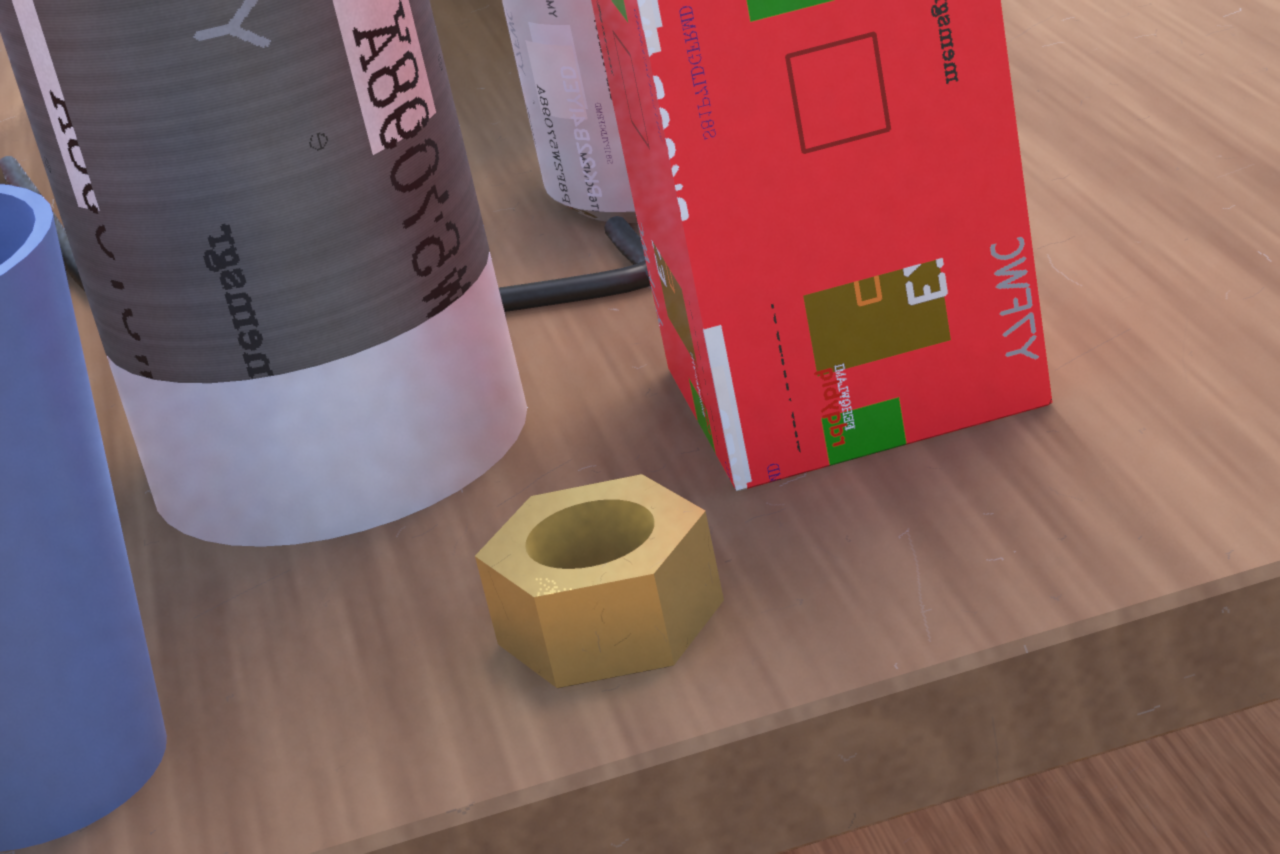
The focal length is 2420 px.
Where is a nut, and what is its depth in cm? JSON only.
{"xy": [607, 600], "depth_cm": 44.0}
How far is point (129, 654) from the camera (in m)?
0.439
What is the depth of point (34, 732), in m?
0.425
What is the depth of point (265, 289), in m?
0.491
